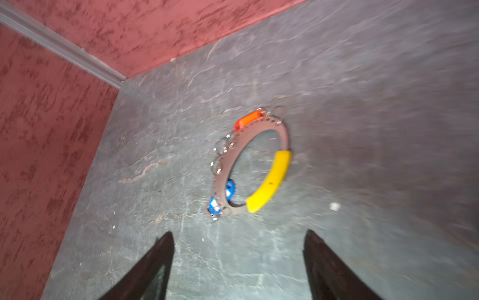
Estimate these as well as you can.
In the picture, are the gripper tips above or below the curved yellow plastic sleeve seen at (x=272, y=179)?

below

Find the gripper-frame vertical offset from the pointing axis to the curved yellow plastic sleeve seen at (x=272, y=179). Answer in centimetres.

3.6 centimetres down

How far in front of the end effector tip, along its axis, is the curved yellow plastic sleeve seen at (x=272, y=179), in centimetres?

10.0 centimetres

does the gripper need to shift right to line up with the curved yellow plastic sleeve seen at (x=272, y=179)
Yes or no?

yes

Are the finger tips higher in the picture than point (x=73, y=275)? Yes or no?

yes

